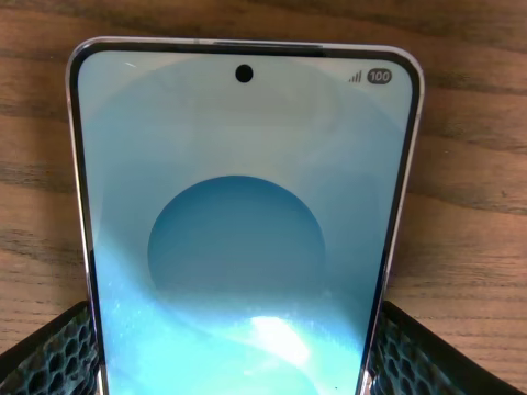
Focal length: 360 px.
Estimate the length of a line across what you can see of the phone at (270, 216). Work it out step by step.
Physical span ≈ 7.1 cm
Endpoints: (81, 216), (399, 216)
Span in pixels = 399 − 81 = 318 px
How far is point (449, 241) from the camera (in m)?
0.089
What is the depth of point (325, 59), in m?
0.068
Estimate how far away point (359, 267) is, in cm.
8.2
